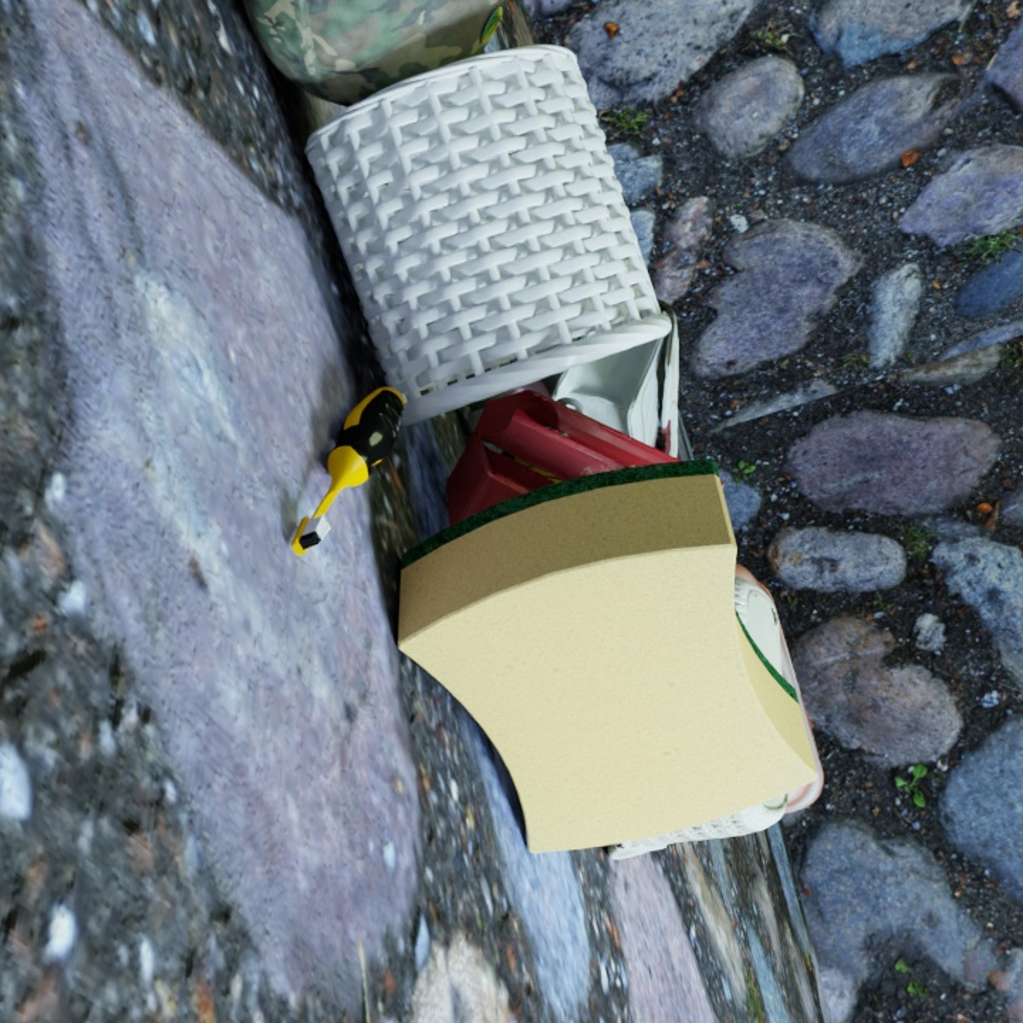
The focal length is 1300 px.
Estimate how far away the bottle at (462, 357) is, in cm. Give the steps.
Edges: (419, 232), (419, 422)
Actual size parallel to the image plane ≈ 15.1 cm
Apparent size = 422 - 232 = 190 px
Depth = focal length × actual size / apparent size = 1300 × 15.1 / 190 = 103.3 cm
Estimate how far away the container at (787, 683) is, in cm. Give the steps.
Edges: (752, 582), (622, 859)
Actual size parallel to the image plane ≈ 25.9 cm
Apparent size = √((752 - 622)² + (859 - 582)²) = 306 px
Depth = focal length × actual size / apparent size = 1300 × 25.9 / 306 = 110.0 cm
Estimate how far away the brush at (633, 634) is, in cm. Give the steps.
Edges: (546, 485), (673, 840)
Actual size parallel to the image plane ≈ 23.1 cm
Apparent size = √((673 - 546)² + (840 - 485)²) = 377 px
Depth = focal length × actual size / apparent size = 1300 × 23.1 / 377 = 79.7 cm
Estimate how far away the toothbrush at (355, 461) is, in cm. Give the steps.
Edges: (382, 387), (303, 554)
Actual size parallel to the image plane ≈ 10.0 cm
Apparent size = √((382 - 303)² + (554 - 387)²) = 185 px
Depth = focal length × actual size / apparent size = 1300 × 10.0 / 185 = 70.3 cm
